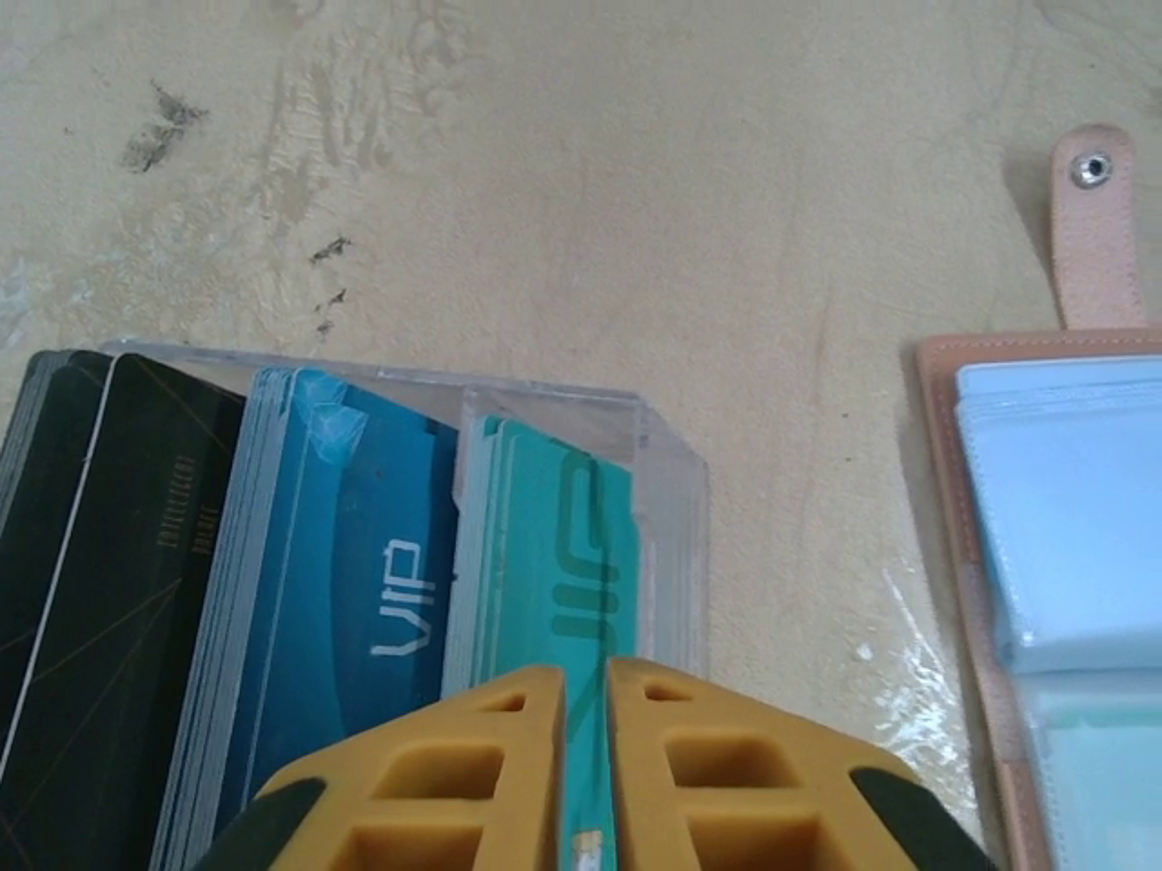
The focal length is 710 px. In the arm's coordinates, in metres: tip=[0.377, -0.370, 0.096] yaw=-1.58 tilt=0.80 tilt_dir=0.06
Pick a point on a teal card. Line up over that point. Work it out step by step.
Teal card: pixel (543, 547)
Where the gripper would land: (594, 686)
Offset right in the image ≈ -0.009 m
Offset up in the image ≈ 0.025 m
Image right, in the arm's axes = (cos(yaw), sin(yaw)) = (cos(-1.58), sin(-1.58)) = (-0.009, -1.000)
Image up, in the arm's axes = (-sin(yaw), cos(yaw)) = (1.000, -0.009)
Move = offset right × image right + offset up × image up = -0.009 × (-0.009, -1.000) + 0.025 × (1.000, -0.009) = (0.025, 0.009) m
New position = tip + move = (0.377, -0.370) + (0.025, 0.009) = (0.402, -0.361) m
Distance to move = √(0.025² + 0.009²) = 0.027 m
Lined up before moving (within 0.02 m)? 0.027 ≥ 0.02, so no
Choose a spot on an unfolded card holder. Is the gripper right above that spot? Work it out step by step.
Unfolded card holder: pixel (1044, 527)
Where the gripper would land: (594, 686)
Offset right in the image ≈ 0.101 m
Offset up in the image ≈ 0.035 m
Image right, in the arm's axes = (cos(yaw), sin(yaw)) = (cos(-1.58), sin(-1.58)) = (-0.009, -1.000)
Image up, in the arm's axes = (-sin(yaw), cos(yaw)) = (1.000, -0.009)
Move = offset right × image right + offset up × image up = 0.101 × (-0.009, -1.000) + 0.035 × (1.000, -0.009) = (0.034, -0.101) m
New position = tip + move = (0.377, -0.370) + (0.034, -0.101) = (0.411, -0.471) m
Distance to move = √(0.034² + (-0.101)²) = 0.107 m
Lined up (within 0.02 m)? 0.107 ≥ 0.02, so no
